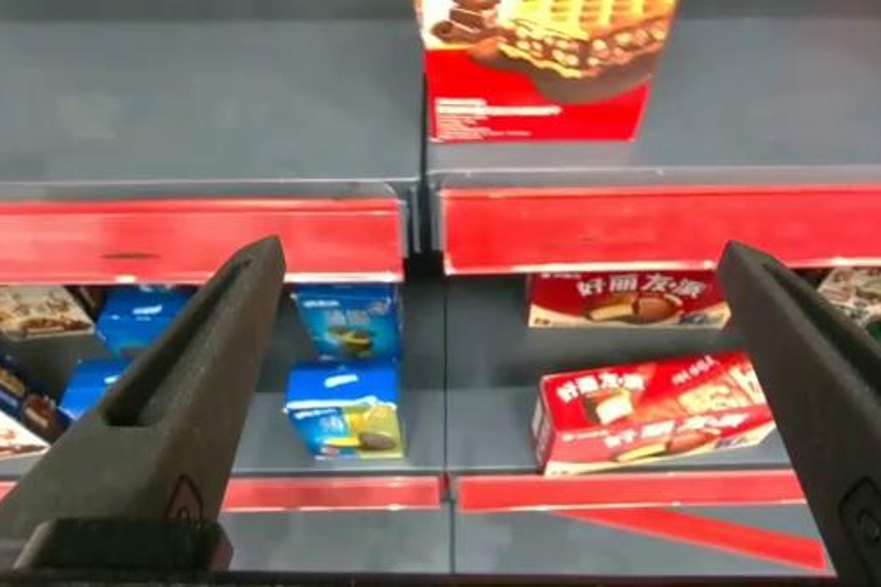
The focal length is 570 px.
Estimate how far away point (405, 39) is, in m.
0.31
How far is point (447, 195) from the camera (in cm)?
23.8
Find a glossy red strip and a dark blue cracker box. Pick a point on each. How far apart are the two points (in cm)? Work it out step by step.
Glossy red strip: pixel (701, 532), depth ~ 84.2 cm
Dark blue cracker box: pixel (350, 311), depth ~ 53.5 cm
Difference in the image plane ~ 58.4 cm
Depth difference = 84.2 - 53.5 = 30.7 cm
Distance = sqrt(difference in the image plane**2 + depth difference**2) = sqrt(58.4**2 + 30.7**2) = 66.0 cm
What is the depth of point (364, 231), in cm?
24.4
